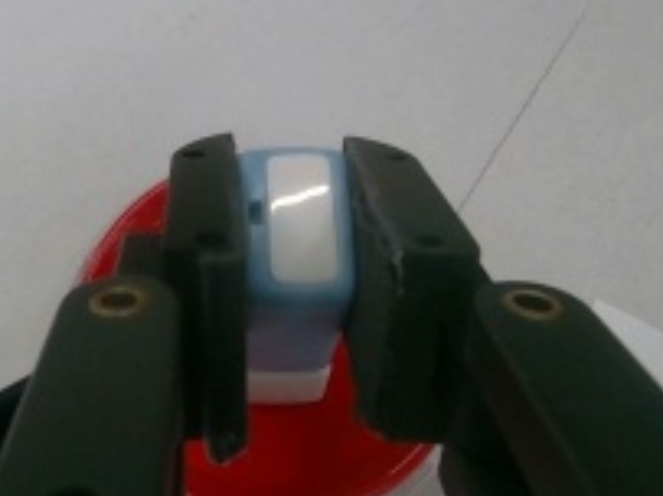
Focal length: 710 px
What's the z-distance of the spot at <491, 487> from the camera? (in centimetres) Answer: 8.0
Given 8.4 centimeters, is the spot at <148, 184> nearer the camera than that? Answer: No.
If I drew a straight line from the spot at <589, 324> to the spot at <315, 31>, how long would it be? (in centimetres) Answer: 13.1
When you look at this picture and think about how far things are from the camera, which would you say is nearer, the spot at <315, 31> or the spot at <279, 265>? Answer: spot at <279, 265>
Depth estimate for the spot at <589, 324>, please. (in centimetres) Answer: 7.9
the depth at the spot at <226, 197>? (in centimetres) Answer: 9.7
